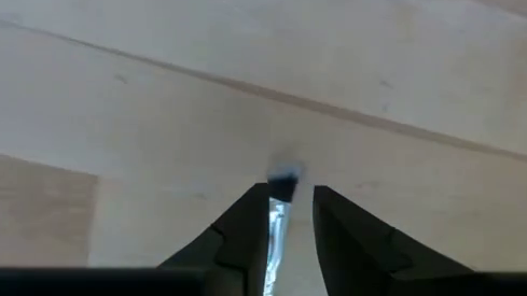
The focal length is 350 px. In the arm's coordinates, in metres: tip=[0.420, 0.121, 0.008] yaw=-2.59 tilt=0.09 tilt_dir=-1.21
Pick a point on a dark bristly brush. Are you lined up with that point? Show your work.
Dark bristly brush: pixel (283, 174)
Going straight down, the gripper lands at: (287, 177)
Error right in the picture ≈ -0.001 m
Error up in the picture ≈ 0.001 m
Picture right, in the arm's axes = (cos(yaw), sin(yaw)) = (cos(-2.59), sin(-2.59)) = (-0.852, -0.524)
Picture up, in the arm's axes = (-sin(yaw), cos(yaw)) = (0.524, -0.852)
Move = error right × picture right + error up × picture up = -0.001 × (-0.852, -0.524) + 0.001 × (0.524, -0.852) = (0.001, 0.000) m
Goal = tip + move = (0.420, 0.121) + (0.001, 0.000) = (0.421, 0.121) m
Length of the move = √(0.001² + 0.000²) = 0.001 m
Lined up (within 0.02 m)? 0.001 < 0.02, so yes
